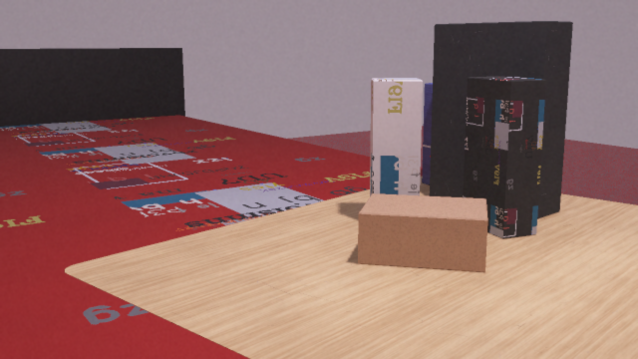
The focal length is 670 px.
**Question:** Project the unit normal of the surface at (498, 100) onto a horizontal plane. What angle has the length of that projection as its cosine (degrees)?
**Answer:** 0

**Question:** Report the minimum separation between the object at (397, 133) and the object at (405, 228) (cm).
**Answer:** 4

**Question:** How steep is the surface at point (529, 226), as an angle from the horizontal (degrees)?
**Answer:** 90

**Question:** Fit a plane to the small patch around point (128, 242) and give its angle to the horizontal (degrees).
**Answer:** 0

